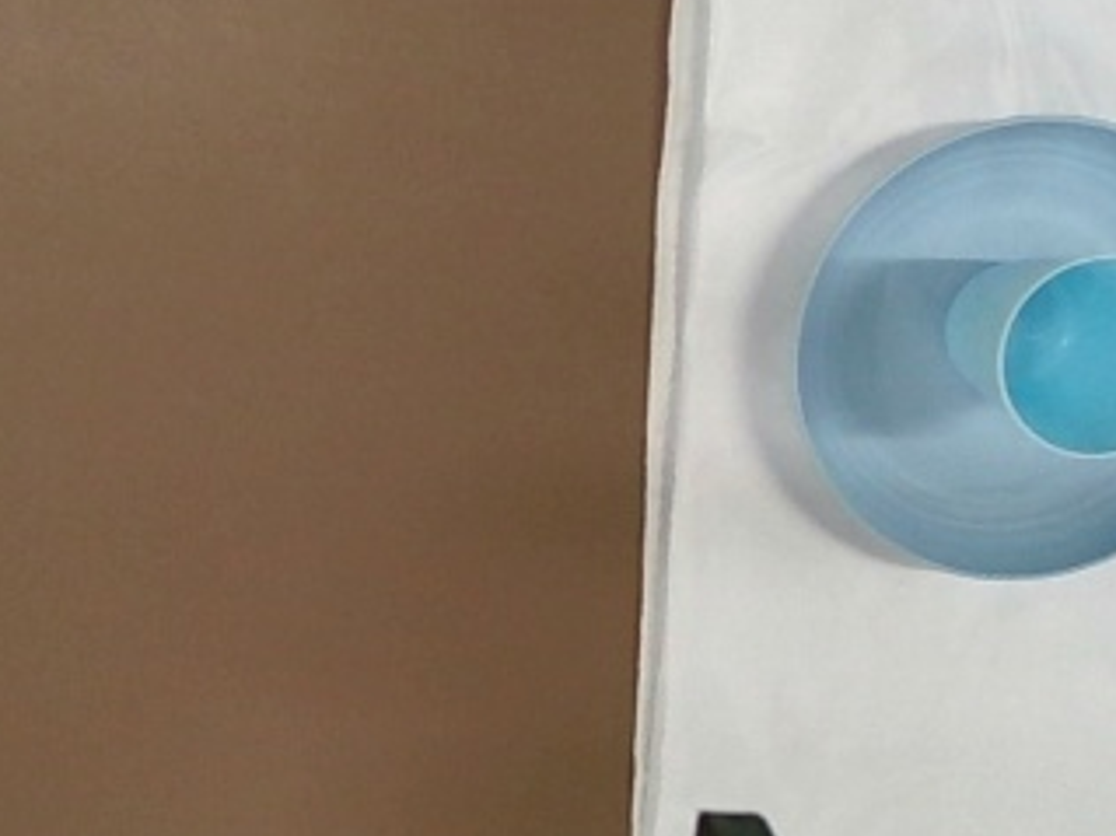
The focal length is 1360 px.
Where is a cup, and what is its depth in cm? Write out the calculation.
Pixel: (1086, 348)
Endpoints: (1075, 260), (1075, 456)
Span in pixels = 456 - 260 = 196 px
True span ~ 7.8 cm
Distance from the camera = focal length * true span / span in pixels = 1360 * 7.8 / 196 = 54.1 cm
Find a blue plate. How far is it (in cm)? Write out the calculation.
Pixel: (932, 466)
Endpoints: (1032, 120), (1032, 575)
Span in pixels = 575 - 120 = 455 px
True span ~ 19.6 cm
Distance from the camera = focal length * true span / span in pixels = 1360 * 19.6 / 455 = 58.6 cm
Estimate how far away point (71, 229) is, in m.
0.60
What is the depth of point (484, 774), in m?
0.64
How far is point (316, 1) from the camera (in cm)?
57.7
